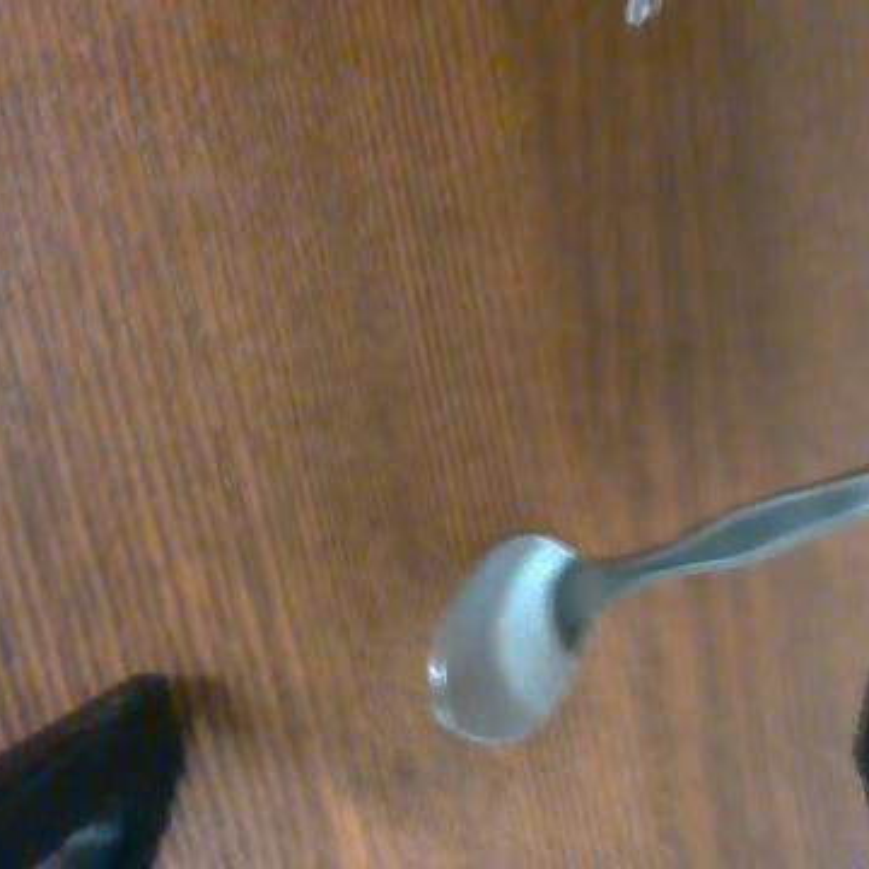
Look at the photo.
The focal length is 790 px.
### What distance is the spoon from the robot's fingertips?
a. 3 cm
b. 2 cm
a

